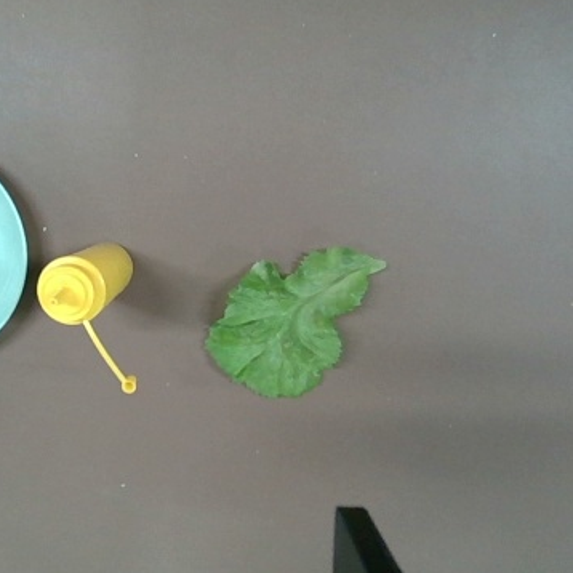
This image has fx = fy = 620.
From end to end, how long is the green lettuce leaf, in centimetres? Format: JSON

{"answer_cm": 14.3}

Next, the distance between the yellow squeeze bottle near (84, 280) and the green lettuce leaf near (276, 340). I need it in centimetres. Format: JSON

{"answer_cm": 21.1}

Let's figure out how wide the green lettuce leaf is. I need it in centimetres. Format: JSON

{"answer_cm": 9.9}

